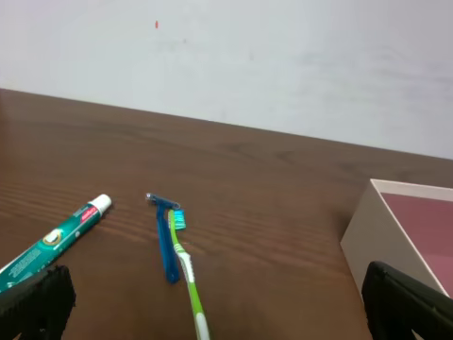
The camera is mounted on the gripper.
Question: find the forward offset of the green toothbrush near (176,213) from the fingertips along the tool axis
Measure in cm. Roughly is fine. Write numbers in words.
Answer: Twenty-three centimetres

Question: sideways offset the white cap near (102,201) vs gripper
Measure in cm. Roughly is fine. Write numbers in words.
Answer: Left twelve centimetres

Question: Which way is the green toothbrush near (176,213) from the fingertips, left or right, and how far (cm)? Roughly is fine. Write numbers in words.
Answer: Left four centimetres

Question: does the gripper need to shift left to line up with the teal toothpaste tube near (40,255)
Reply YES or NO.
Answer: YES

